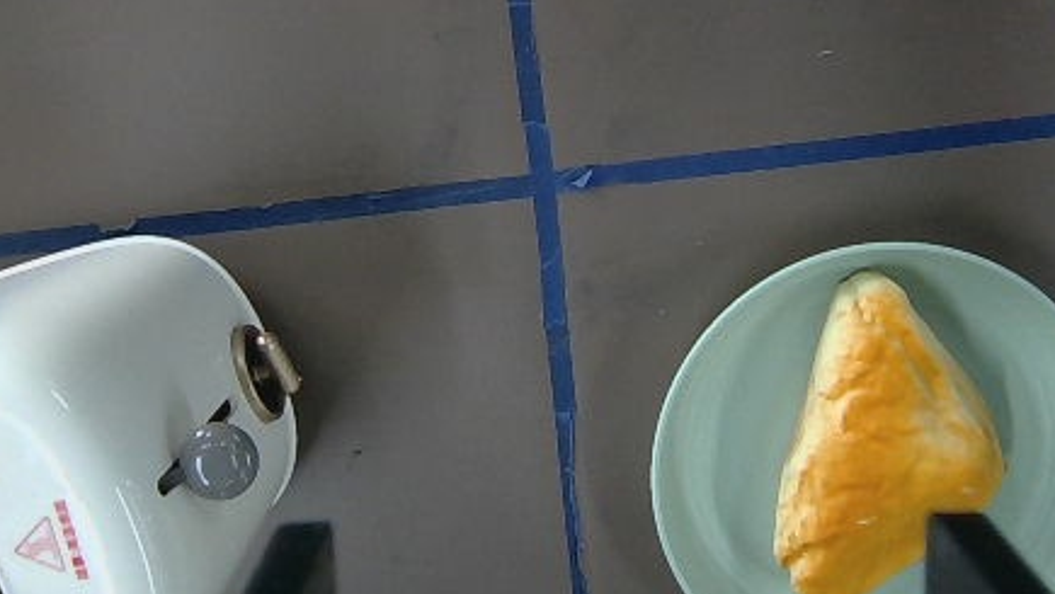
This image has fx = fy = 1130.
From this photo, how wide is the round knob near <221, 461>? about 2.4cm
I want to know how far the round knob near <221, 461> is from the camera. about 34.7cm
